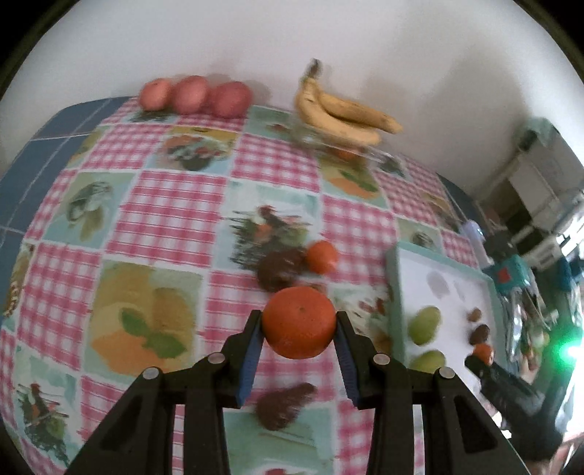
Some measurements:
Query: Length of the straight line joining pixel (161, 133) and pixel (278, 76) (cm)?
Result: 25.6 cm
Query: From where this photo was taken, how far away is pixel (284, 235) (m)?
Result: 0.250 m
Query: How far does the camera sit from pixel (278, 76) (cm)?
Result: 34.3 cm
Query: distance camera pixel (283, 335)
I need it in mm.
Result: 100 mm
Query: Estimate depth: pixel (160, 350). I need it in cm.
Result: 15.3 cm
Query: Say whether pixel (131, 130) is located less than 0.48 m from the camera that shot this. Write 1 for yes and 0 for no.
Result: 1
